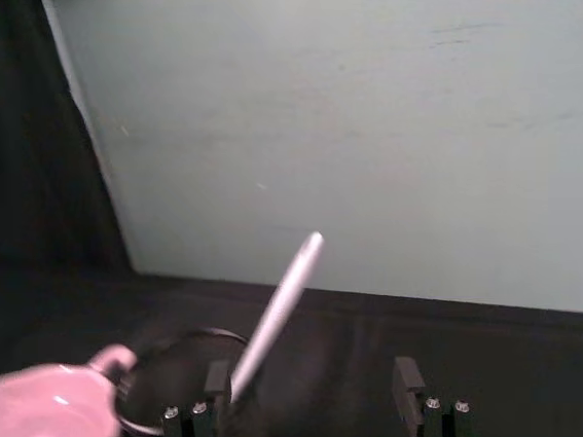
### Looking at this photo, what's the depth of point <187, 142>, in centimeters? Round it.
87 cm

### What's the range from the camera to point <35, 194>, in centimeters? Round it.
90 cm

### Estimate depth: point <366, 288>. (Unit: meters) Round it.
0.85 m

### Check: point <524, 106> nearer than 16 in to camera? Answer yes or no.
no

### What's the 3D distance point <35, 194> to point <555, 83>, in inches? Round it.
40 in

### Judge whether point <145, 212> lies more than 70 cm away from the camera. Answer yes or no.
yes

